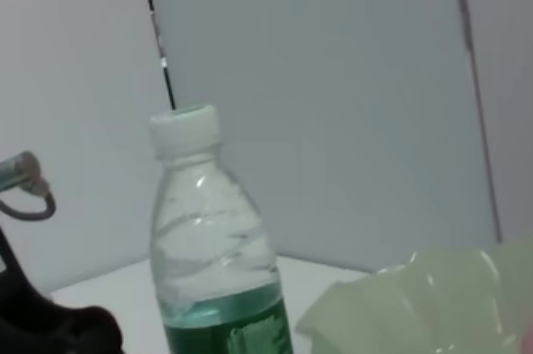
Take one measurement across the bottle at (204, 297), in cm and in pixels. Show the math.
True size ≈ 5.7 cm
Endpoints: (161, 307), (280, 282)
Apparent size = sqrt((280 - 161)^2 + (307 - 282)^2) = 122 px
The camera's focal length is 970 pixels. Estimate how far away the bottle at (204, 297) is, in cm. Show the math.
Depth = focal length * true size / apparent size = 970 * 5.7 / 122 = 45.3 cm
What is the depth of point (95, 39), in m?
0.887
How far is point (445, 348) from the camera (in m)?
0.541
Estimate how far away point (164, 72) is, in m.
0.924
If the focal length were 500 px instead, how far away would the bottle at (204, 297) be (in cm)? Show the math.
Depth = focal length * true size / apparent size = 500 * 5.7 / 122 = 23.4 cm
